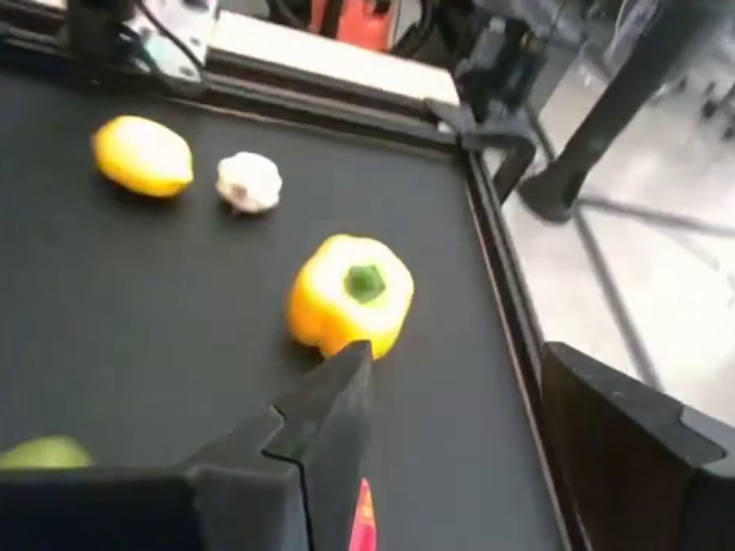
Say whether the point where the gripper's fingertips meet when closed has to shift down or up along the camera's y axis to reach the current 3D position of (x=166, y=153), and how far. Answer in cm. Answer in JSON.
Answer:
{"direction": "up", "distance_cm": 10.7}

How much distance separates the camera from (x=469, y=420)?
0.35 m

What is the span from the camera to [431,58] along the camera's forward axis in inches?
84.81

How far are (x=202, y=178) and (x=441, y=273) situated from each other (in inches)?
8.59

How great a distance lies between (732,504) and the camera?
4.8cm

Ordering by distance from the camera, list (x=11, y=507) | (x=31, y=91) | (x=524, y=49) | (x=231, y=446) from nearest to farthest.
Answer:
(x=11, y=507)
(x=231, y=446)
(x=31, y=91)
(x=524, y=49)

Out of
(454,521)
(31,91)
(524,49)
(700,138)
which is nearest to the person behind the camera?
(454,521)

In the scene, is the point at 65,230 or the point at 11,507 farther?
the point at 65,230

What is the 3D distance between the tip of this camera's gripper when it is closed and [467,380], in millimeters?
281

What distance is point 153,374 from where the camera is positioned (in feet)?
1.03

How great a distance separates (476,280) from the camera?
0.45 meters

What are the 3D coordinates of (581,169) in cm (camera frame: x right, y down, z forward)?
(84.4, -42.0, 188.5)

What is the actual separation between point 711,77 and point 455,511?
14.801 feet

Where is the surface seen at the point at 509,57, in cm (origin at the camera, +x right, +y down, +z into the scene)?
(58.8, -90.3, 200.0)

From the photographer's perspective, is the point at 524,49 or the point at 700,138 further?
the point at 700,138

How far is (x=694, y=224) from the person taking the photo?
2.41 m

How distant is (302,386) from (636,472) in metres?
0.05

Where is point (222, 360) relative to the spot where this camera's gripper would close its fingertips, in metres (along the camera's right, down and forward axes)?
(-0.114, 0.037, 0.225)

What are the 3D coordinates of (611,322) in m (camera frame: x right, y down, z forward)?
(0.904, 0.173, 1.753)

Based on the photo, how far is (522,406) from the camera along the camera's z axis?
0.38m

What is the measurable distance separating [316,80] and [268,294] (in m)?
0.27

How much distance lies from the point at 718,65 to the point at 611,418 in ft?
14.00

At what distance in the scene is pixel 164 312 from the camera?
34.2cm

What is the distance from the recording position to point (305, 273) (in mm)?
314

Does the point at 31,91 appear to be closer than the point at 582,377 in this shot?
No

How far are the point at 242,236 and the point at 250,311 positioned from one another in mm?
70

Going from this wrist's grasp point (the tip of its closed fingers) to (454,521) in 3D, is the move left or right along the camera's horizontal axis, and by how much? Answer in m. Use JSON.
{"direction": "right", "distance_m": 0.035}
